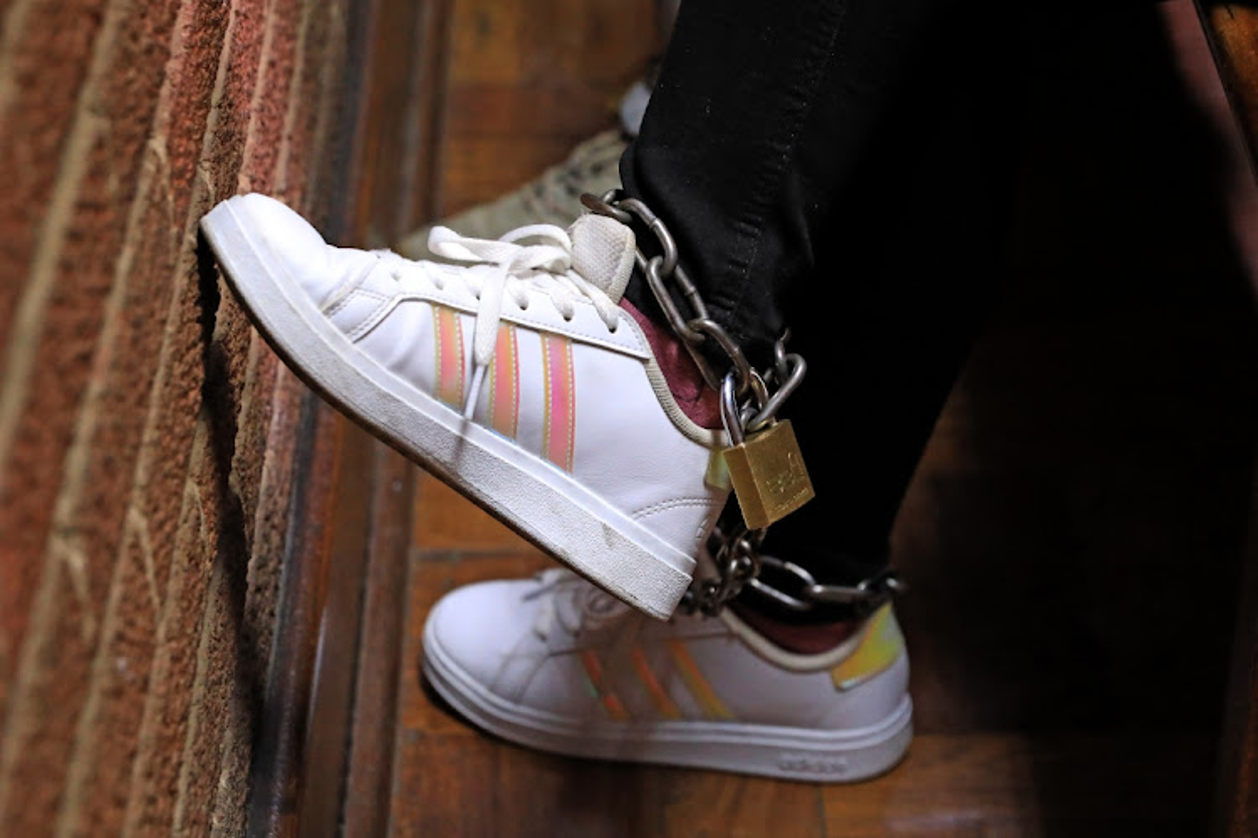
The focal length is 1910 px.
the shoelace bow near (517,284) depth estimate (cm): 85.1
depth at the maroon sock near (680,372) (cm): 86.3
measured depth of the sneaker toe cap near (296,245) (cm): 79.7
the metal chain near (748,418) depth from viewpoint (cm): 85.7
the adidas sneaker near (499,381) z-depth (cm): 84.2
depth at the spot at (691,297) (cm): 83.5
